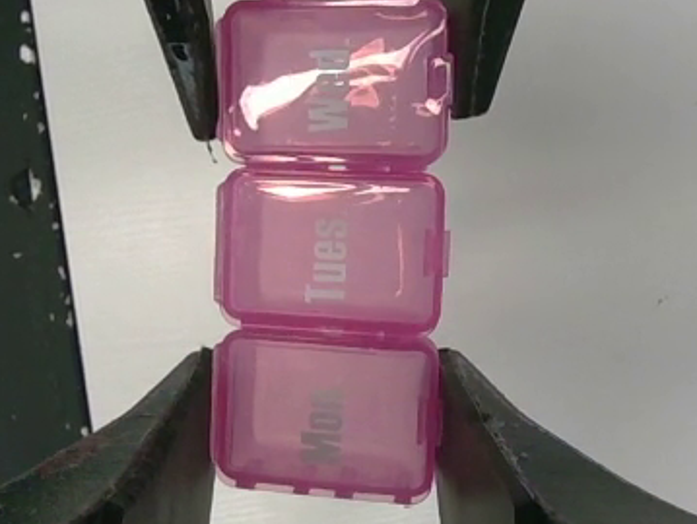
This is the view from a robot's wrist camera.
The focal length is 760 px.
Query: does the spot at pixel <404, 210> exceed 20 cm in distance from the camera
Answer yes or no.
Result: no
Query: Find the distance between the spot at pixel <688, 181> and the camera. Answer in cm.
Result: 33.3 cm
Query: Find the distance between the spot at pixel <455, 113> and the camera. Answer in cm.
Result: 13.9 cm
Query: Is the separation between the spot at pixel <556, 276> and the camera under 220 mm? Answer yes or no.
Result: no
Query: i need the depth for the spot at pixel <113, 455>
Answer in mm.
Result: 93 mm
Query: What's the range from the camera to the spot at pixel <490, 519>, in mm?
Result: 91 mm
